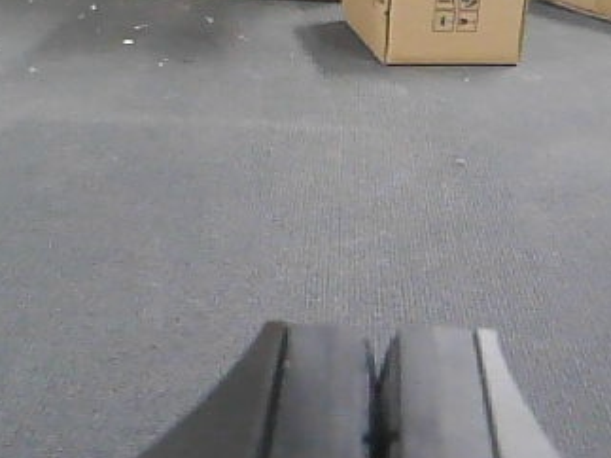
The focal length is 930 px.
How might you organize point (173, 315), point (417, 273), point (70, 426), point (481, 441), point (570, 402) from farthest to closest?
point (417, 273) → point (173, 315) → point (570, 402) → point (70, 426) → point (481, 441)

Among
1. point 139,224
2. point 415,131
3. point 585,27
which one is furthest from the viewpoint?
point 585,27

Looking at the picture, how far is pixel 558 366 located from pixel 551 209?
15.2 centimetres

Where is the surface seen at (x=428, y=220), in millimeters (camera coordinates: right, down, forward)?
(63, -4, 476)

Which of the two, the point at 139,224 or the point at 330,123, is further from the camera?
the point at 330,123

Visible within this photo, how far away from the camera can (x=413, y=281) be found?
41.9 cm

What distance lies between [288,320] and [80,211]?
0.452 ft

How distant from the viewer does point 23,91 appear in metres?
0.631

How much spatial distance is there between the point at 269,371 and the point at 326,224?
0.356 m

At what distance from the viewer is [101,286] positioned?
1.321ft

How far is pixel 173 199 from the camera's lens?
1.591ft

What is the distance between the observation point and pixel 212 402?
10.4 centimetres

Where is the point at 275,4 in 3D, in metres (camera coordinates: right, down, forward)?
(-0.029, -0.216, 0.896)

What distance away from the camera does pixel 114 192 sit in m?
0.492

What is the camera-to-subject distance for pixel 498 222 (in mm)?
477

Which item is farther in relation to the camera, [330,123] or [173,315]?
[330,123]

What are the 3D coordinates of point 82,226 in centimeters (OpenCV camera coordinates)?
(-10.6, -0.2, 45.3)

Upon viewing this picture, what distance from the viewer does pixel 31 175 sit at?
50.6cm

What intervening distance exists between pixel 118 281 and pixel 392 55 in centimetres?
38.0

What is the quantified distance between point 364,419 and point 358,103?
0.557 m

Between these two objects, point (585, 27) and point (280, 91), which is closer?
point (280, 91)

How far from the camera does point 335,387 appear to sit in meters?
0.106
